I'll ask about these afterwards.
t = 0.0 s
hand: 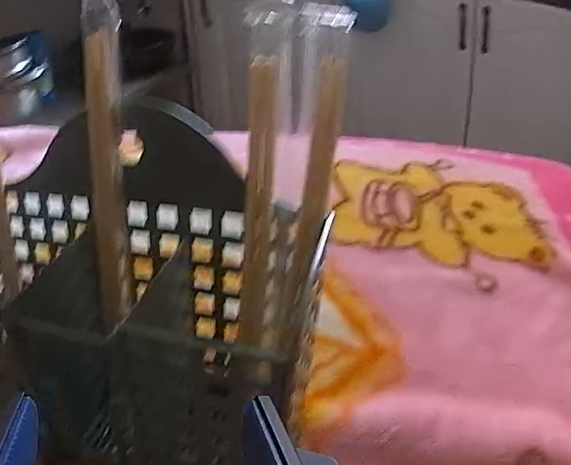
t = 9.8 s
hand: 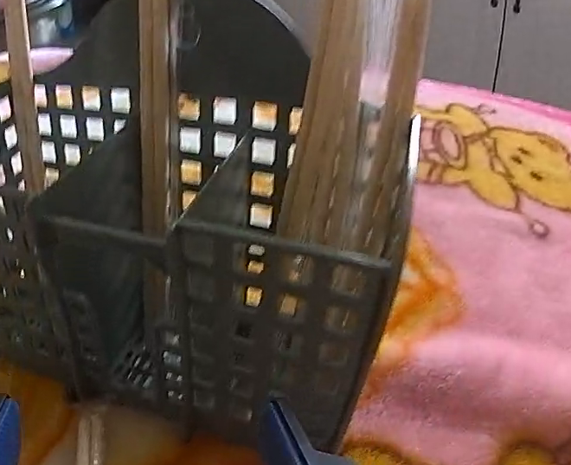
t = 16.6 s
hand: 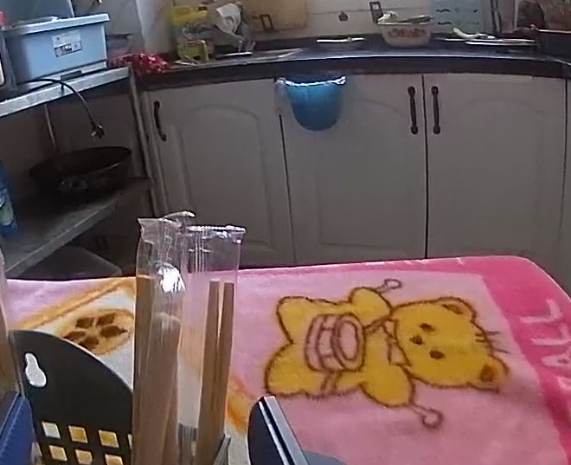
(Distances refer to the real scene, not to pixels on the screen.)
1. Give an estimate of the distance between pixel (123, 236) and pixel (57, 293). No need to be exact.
Looks like 1113 mm.
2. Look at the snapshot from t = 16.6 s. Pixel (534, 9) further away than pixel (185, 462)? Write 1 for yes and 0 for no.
1
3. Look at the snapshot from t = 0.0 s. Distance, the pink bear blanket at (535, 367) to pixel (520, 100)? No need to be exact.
That's roughly 1239 mm.
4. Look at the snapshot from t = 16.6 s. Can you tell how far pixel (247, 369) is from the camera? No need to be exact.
Maybe 436 mm.
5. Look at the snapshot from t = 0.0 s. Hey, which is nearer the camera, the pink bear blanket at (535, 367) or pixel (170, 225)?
Pixel (170, 225), by the look of it.
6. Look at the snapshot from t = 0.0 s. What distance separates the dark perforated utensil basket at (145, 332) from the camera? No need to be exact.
The dark perforated utensil basket at (145, 332) sits about 170 mm away.
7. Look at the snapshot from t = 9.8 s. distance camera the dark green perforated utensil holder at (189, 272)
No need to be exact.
It's about 153 mm away.
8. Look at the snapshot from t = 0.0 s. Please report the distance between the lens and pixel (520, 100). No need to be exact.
Somewhere near 1347 mm.
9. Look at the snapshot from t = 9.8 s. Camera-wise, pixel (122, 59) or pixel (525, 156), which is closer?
Should be pixel (122, 59).
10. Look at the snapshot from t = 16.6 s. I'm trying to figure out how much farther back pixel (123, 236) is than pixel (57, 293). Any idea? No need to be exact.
Pixel (123, 236) sits 1082 mm further back.
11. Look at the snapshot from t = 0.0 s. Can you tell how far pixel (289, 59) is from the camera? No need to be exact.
Roughly 199 mm from the viewpoint.
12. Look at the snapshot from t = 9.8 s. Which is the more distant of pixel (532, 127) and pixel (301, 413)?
Pixel (532, 127) is the more distant one.
